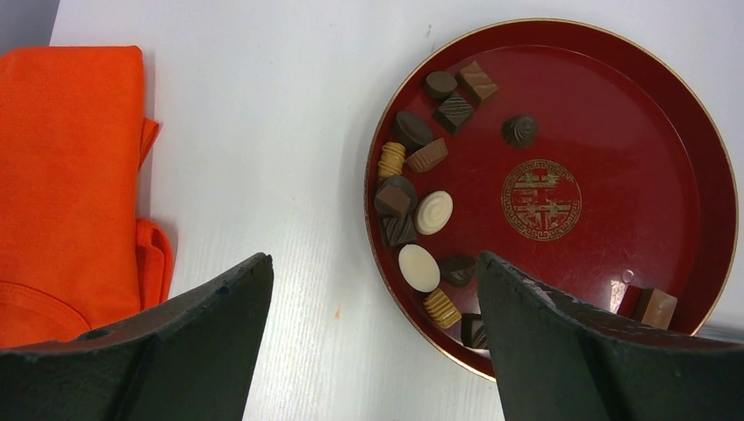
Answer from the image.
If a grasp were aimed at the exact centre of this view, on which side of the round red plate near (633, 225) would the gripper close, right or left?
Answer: left
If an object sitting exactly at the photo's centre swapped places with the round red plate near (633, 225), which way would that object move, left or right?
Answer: right
